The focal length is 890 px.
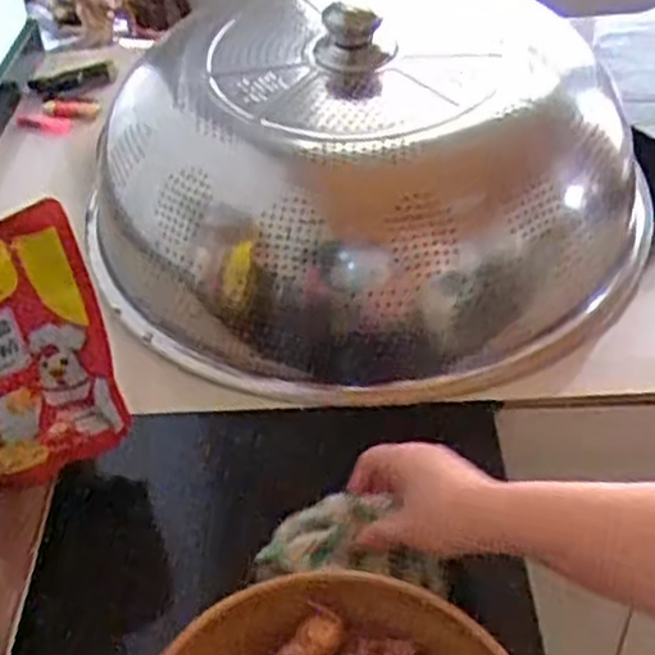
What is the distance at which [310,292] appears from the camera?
77.3 cm

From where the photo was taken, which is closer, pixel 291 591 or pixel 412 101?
pixel 291 591

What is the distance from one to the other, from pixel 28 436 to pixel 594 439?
0.471 meters

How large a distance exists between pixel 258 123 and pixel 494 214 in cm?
22.2

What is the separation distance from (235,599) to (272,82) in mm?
480

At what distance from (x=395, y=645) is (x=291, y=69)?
53.4 cm

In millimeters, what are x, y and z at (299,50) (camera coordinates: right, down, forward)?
(-27, -267, 858)

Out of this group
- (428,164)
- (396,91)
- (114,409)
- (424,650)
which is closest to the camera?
(424,650)

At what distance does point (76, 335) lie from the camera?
0.633 metres

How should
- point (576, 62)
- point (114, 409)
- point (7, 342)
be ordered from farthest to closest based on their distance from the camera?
point (576, 62)
point (114, 409)
point (7, 342)

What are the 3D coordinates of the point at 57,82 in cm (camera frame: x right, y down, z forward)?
(-37.1, -33.5, 120.6)

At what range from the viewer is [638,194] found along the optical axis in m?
0.949

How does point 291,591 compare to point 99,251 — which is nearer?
point 291,591

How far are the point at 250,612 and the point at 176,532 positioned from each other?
0.247 meters

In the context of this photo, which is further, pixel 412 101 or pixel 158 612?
pixel 412 101

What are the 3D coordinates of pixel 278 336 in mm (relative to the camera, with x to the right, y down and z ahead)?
(-45, 8, 815)

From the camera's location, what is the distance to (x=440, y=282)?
0.724m

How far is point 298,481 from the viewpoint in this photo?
0.775 meters

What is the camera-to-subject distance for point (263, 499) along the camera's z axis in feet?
2.551

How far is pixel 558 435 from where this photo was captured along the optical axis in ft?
2.554

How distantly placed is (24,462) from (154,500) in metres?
0.134

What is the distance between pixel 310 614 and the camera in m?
0.534

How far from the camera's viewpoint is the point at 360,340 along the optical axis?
797mm
